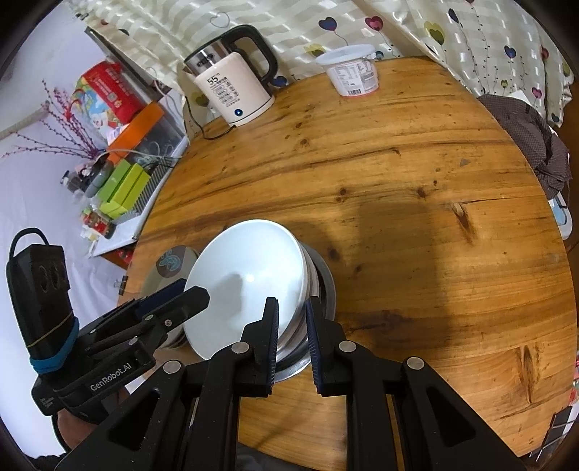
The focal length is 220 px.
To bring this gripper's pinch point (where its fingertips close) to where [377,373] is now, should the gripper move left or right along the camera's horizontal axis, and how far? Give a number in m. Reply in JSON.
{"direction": "right", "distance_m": 0.028}

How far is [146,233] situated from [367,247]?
1.654 ft

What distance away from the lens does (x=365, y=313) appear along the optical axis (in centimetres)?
17.4

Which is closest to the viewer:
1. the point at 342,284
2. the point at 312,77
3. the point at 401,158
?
the point at 342,284

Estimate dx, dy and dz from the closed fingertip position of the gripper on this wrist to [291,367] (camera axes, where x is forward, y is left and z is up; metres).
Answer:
(0.009, 0.000, -0.048)

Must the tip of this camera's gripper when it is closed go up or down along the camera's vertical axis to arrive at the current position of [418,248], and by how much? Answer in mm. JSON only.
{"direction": "up", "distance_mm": 34}

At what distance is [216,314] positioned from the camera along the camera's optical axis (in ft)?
0.579

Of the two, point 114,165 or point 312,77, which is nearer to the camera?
point 312,77

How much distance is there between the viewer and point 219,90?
408 millimetres

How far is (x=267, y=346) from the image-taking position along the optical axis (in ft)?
0.263

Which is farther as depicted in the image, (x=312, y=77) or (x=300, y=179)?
(x=312, y=77)

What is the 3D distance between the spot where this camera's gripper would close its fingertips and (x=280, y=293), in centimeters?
4.0

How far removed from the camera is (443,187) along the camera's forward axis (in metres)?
0.187

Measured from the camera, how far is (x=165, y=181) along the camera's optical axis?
0.642 meters

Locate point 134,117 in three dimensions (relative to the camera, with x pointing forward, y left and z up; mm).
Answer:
(547, 548, 451)

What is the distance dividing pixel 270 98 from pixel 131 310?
54.5 cm

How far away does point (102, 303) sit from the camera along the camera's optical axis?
2.941ft

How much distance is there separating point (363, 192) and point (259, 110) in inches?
15.66

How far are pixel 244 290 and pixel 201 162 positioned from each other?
43.7 cm

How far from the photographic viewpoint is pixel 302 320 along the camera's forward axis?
0.418 ft

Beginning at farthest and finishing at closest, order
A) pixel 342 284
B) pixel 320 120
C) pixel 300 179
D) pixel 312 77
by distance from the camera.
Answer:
pixel 312 77
pixel 320 120
pixel 300 179
pixel 342 284

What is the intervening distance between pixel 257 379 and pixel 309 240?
0.597 ft

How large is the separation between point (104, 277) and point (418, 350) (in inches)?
55.26

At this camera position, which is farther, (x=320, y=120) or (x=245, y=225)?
(x=320, y=120)

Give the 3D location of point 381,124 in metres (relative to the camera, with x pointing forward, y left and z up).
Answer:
(0.274, -0.137, 0.180)

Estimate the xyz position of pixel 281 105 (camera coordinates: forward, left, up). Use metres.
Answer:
(0.456, 0.019, 0.334)

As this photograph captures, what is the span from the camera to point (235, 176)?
37.6cm
